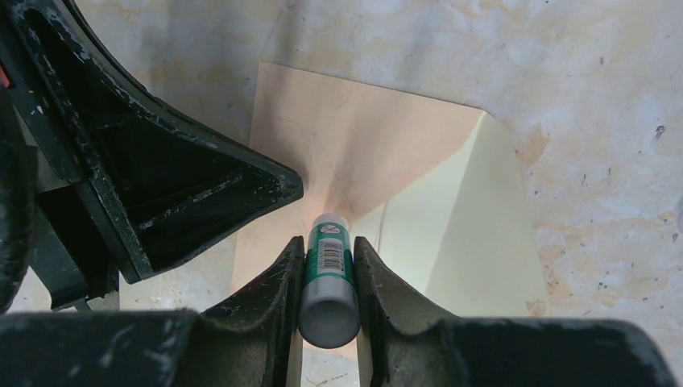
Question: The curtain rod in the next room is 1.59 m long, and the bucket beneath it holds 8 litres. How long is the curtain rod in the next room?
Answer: 1.59 m

Question: Identify the one closer to the camera: the point at [477, 226] or the point at [20, 42].
Answer: The point at [20, 42]

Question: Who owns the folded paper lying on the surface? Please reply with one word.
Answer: Unknown

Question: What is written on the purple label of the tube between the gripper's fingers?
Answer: The label is green, not purple.

Question: How far back from the lens is the glue stick at [329, 270]?
Answer: 4.6 inches

Question: Where along the depth axis is the point at [474, 71], counting from the camera?
Answer: 6.4 inches

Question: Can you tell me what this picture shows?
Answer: A black gripper holds a green and white glue stick above a folded piece of pale paper on a mottled, stained light surface, with a black triangular part at the left.

Question: Let me know the depth of the point at [579, 235].
Answer: 7.1 inches

